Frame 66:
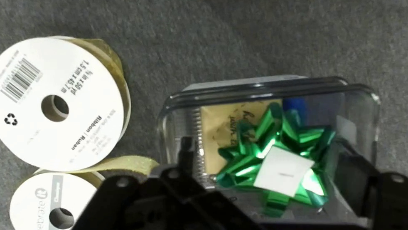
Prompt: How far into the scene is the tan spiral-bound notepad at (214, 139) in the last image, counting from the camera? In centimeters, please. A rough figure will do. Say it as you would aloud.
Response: nineteen centimetres

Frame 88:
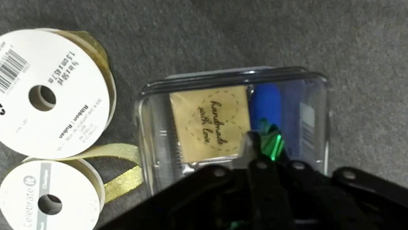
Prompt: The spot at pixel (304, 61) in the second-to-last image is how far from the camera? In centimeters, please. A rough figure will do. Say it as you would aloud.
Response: twenty-three centimetres

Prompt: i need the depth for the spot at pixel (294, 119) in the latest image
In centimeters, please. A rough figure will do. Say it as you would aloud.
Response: nineteen centimetres

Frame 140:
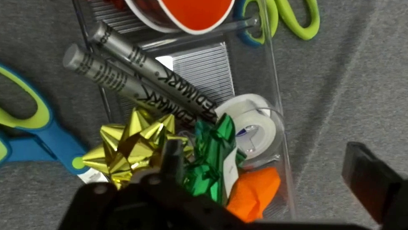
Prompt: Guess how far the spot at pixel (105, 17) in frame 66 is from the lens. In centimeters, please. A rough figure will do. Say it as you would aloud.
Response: twenty-two centimetres

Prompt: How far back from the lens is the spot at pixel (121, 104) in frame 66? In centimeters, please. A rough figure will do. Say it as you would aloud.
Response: twenty-two centimetres

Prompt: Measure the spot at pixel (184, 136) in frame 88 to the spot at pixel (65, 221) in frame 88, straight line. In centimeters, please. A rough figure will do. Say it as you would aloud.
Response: fourteen centimetres

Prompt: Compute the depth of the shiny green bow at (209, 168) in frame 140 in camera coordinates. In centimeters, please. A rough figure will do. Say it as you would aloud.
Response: eighteen centimetres

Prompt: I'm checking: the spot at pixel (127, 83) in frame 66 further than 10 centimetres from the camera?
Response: yes

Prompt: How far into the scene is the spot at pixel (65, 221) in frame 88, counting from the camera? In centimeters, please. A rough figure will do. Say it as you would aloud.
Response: twenty-seven centimetres

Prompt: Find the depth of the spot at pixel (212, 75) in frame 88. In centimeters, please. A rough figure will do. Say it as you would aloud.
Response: eighteen centimetres

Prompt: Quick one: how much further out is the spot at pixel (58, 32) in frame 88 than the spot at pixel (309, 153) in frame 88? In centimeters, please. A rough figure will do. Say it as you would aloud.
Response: four centimetres

